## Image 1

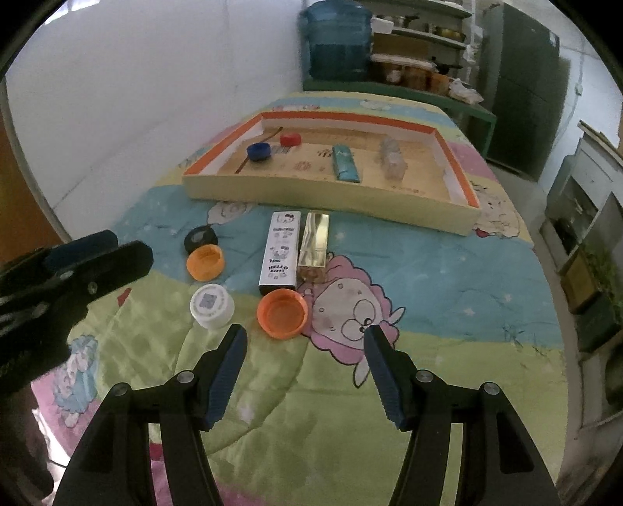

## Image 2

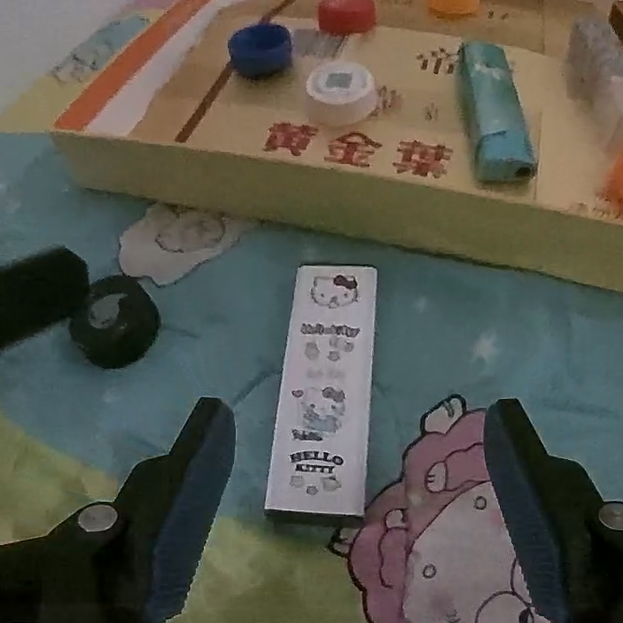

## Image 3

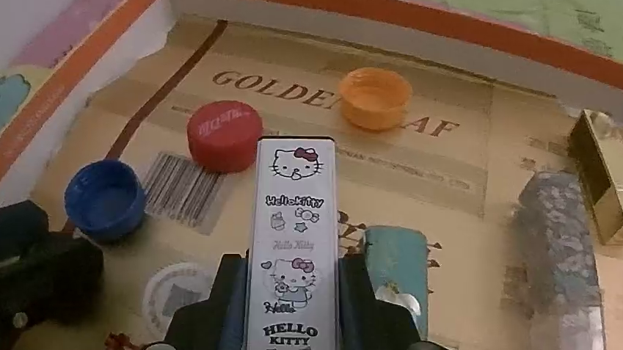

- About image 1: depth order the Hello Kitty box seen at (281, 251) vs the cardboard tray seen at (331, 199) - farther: cardboard tray
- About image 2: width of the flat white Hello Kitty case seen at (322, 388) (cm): 2.5
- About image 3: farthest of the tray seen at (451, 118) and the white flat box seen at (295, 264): tray
